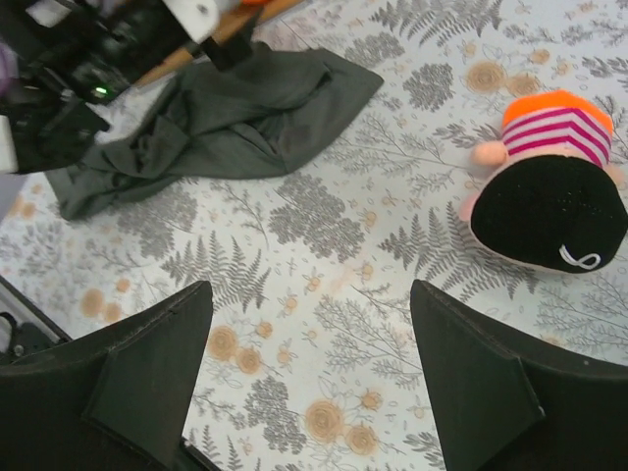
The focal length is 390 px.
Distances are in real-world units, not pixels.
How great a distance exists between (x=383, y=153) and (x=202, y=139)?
0.784ft

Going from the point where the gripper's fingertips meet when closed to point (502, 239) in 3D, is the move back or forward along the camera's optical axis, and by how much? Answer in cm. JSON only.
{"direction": "forward", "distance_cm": 16.6}

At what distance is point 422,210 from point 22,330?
1.885 feet

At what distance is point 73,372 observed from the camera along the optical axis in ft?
0.213

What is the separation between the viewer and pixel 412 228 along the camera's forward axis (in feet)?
1.358

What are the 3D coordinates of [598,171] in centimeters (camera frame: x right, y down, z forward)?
(22.2, -5.4, 29.8)

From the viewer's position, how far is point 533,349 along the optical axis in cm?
8.1

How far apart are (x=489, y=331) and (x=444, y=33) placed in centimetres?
46.4

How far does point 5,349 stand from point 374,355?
51.9cm

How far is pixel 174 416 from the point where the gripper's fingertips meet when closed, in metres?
0.064

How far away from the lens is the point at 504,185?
317mm

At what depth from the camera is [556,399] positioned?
0.059 metres

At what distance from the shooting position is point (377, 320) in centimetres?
40.3

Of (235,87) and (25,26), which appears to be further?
(235,87)

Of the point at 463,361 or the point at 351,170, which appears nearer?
the point at 463,361

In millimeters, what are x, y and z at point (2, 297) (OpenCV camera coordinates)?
(-484, 90, 591)

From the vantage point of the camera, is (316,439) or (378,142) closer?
(316,439)

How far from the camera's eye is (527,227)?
0.985 ft

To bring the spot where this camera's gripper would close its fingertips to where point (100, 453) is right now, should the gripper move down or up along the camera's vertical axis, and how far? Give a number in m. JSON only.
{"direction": "down", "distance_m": 0.022}

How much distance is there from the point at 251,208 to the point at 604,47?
0.420m

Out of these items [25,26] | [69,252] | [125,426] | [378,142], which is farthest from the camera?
[69,252]

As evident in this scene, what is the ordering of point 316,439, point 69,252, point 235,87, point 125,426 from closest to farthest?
point 125,426
point 316,439
point 235,87
point 69,252

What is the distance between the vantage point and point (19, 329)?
1.800ft

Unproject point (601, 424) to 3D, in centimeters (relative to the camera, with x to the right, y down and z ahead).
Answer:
(4.0, 2.6, 5.4)

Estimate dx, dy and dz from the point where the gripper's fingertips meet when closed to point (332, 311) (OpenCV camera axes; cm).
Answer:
(2.1, 5.9, 27.1)

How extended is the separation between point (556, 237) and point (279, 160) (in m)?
0.291

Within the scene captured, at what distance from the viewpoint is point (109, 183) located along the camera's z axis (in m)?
0.511
